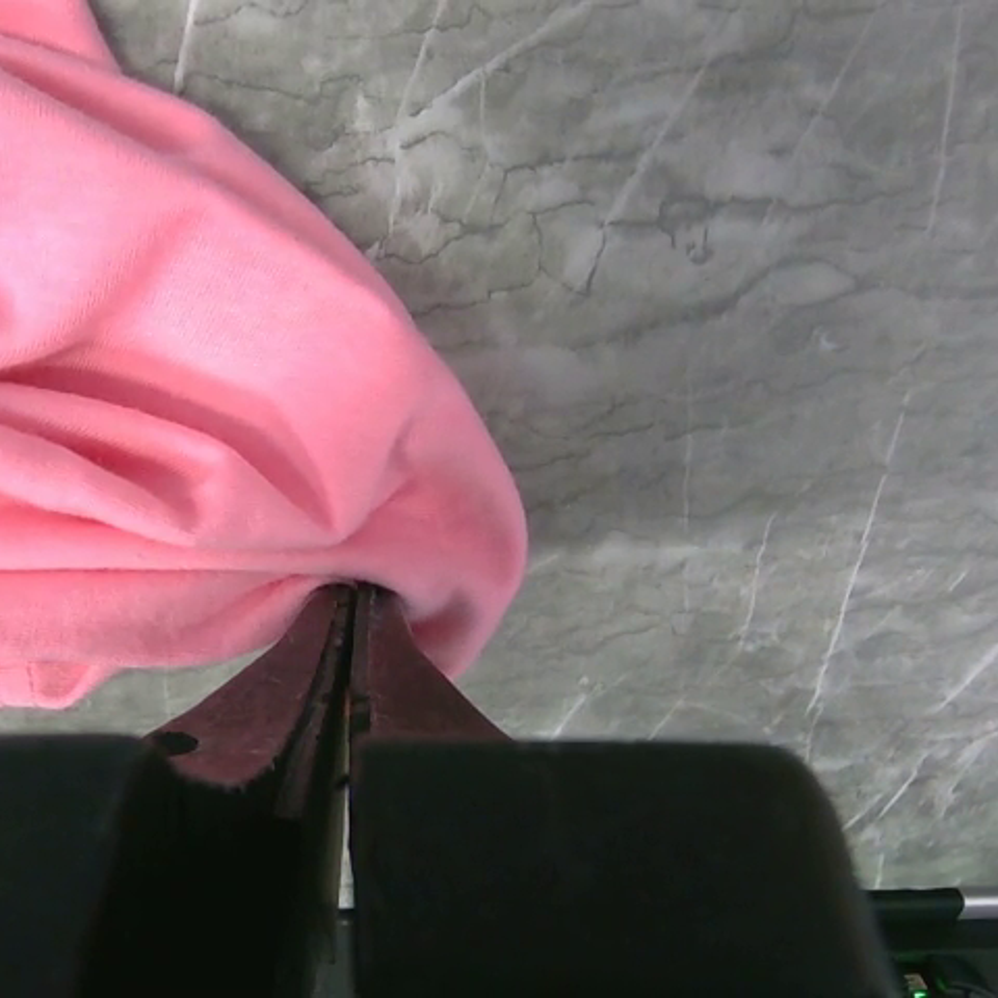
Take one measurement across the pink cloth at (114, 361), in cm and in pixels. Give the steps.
Physical span ≈ 10.4 cm
Endpoints: (114, 61), (114, 668)
Span in the image = 668 - 61 = 607 px
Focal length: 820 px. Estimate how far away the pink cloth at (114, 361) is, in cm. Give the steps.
Depth = focal length × physical span / span in the image = 820 × 10.4 / 607 = 14.0 cm
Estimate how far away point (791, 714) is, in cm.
20.7
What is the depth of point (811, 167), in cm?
13.7
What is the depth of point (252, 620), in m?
0.155
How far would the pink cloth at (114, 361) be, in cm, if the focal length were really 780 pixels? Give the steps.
Depth = focal length × physical span / span in the image = 780 × 10.4 / 607 = 13.4 cm
